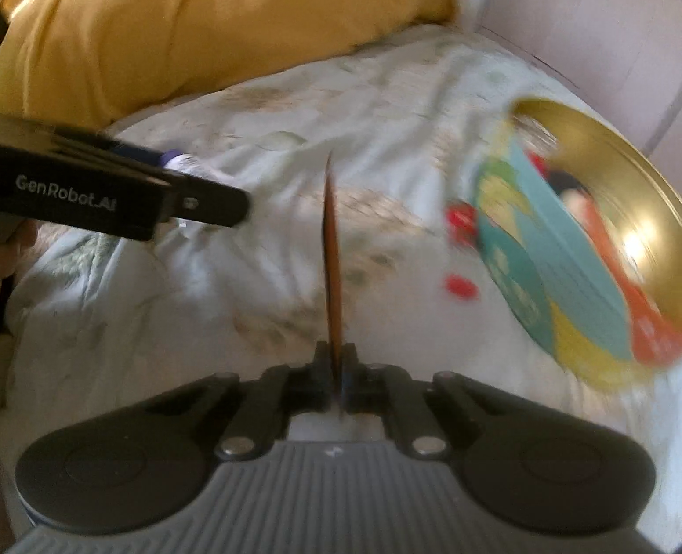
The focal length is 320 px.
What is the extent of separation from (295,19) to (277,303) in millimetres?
312

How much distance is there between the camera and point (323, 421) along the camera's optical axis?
151 millimetres

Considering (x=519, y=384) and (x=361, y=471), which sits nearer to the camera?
(x=361, y=471)

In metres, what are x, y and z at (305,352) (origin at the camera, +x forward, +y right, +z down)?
(0.174, -0.019, 0.041)

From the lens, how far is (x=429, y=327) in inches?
7.37

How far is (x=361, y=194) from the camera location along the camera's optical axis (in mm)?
229

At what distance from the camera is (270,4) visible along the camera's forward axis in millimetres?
249

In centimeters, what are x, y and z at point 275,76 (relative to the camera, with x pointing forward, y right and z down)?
(27.9, -6.4, -20.0)

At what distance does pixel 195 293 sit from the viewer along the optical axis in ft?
0.577

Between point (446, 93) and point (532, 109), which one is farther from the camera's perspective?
point (446, 93)

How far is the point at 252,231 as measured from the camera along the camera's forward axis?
20.8cm

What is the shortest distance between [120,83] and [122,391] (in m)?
0.266

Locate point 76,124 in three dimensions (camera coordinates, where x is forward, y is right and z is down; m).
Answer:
(0.196, -0.235, -0.136)

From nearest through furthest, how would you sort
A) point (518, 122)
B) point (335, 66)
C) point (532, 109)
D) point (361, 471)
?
point (361, 471)
point (518, 122)
point (532, 109)
point (335, 66)

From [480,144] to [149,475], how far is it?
1.144 ft

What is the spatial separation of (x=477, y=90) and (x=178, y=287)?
1.354 feet

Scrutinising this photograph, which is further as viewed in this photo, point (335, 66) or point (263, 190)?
point (335, 66)

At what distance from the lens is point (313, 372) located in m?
0.098

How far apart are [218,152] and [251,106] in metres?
0.064

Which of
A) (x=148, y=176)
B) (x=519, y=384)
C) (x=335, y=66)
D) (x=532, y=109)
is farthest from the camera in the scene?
(x=335, y=66)

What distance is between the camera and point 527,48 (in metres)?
1.255

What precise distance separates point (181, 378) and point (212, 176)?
0.349 feet

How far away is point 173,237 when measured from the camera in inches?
7.58
